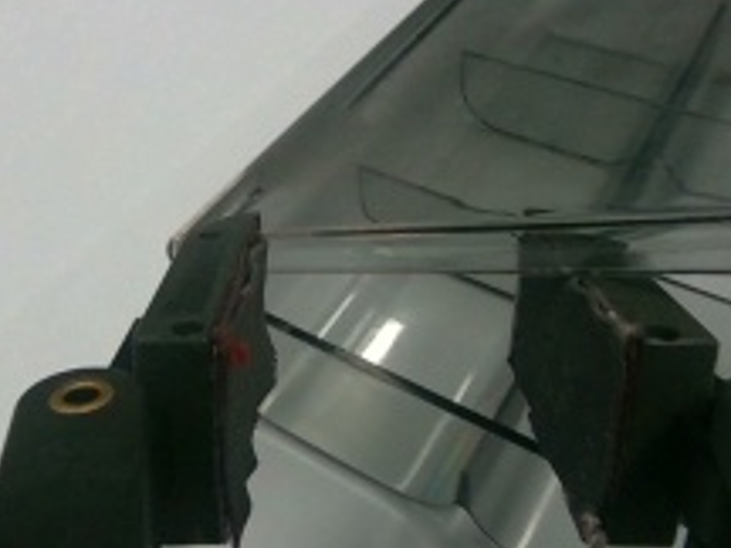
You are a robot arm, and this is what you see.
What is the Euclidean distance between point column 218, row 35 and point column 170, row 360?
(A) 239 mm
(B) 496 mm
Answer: A
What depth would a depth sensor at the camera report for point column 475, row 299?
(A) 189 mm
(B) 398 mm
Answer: A
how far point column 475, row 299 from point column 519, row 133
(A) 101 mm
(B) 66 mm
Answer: B
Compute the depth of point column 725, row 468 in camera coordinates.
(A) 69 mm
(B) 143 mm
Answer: A
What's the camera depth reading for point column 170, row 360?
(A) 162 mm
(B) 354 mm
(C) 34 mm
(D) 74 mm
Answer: D
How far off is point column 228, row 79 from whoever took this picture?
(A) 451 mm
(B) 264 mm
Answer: B
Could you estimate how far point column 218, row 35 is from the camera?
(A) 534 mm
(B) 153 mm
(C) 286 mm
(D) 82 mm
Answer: C
